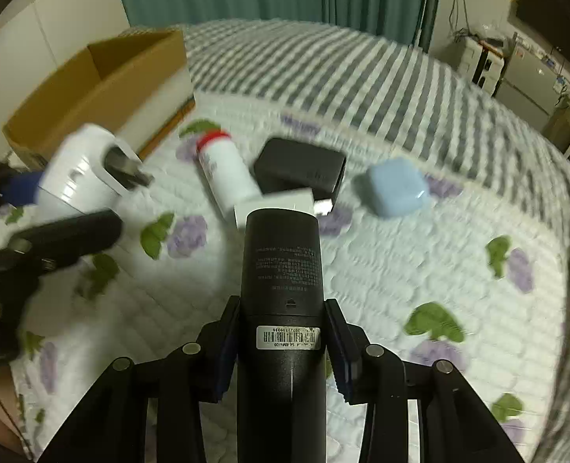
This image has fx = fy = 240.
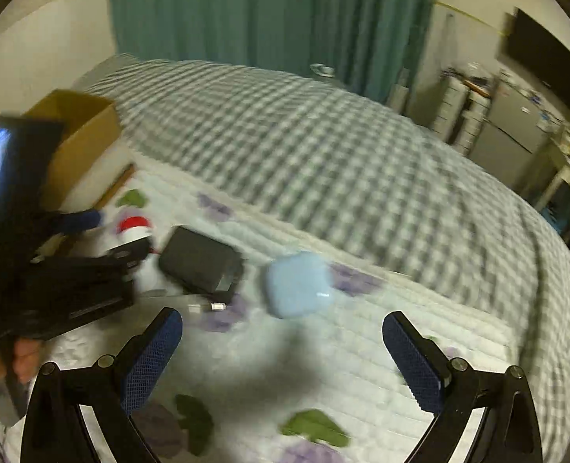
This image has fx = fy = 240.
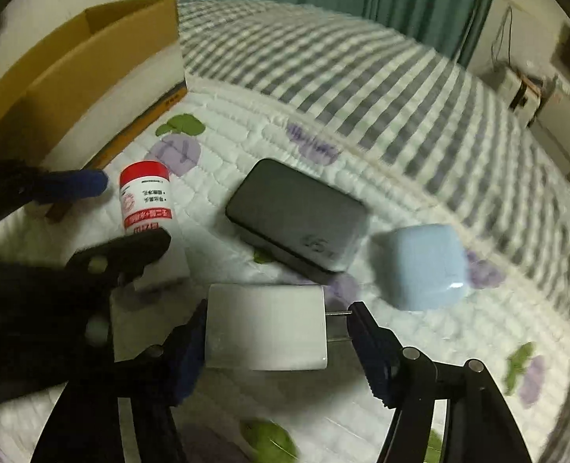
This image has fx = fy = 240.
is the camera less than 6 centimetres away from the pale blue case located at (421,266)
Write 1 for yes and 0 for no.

0

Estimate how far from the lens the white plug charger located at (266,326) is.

9.4 centimetres

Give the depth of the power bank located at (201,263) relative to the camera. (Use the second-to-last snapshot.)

17.3 centimetres

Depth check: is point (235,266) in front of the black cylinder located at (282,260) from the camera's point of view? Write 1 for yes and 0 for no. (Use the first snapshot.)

0

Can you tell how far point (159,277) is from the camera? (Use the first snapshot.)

17.1 centimetres

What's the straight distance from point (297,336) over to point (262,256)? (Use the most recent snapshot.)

5.3 centimetres

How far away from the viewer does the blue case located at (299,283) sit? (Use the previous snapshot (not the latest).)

17.6 centimetres

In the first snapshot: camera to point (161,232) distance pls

19.4 centimetres

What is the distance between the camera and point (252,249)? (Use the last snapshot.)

13.5 centimetres

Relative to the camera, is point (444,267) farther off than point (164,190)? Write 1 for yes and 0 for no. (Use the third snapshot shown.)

0

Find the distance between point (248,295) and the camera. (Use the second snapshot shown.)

19.0 centimetres

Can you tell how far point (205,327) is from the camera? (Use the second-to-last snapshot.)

17.3 centimetres

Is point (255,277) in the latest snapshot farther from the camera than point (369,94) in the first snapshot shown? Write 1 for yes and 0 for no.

0

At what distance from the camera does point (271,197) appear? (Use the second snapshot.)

22.4 centimetres

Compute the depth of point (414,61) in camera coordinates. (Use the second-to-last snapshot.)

129.4 centimetres

